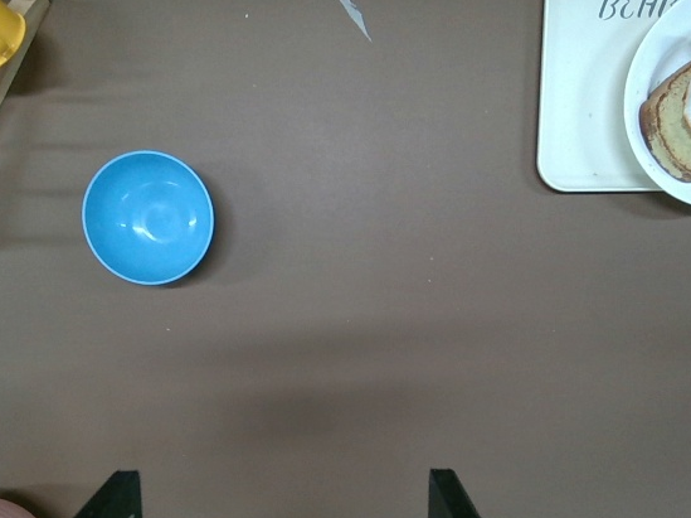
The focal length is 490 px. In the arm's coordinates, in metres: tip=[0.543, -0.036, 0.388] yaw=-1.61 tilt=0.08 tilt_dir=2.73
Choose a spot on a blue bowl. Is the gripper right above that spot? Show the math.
Blue bowl: at (146, 213)
Going straight down, the gripper lands at: (318, 294)
Offset right in the picture ≈ -0.186 m
Offset up in the picture ≈ 0.095 m
Picture right, in the arm's axes = (cos(yaw), sin(yaw)) = (cos(-1.61), sin(-1.61)) = (-0.039, -0.999)
Picture up, in the arm's axes = (-sin(yaw), cos(yaw)) = (0.999, -0.039)
Move = offset right × picture right + offset up × picture up = -0.186 × (-0.039, -0.999) + 0.095 × (0.999, -0.039) = (0.102, 0.182) m
Target = tip + move = (0.543, -0.036) + (0.102, 0.182) = (0.645, 0.146) m
Distance to move = √(0.102² + 0.182²) = 0.209 m
Lined up (within 0.02 m)? 0.209 ≥ 0.02, so no
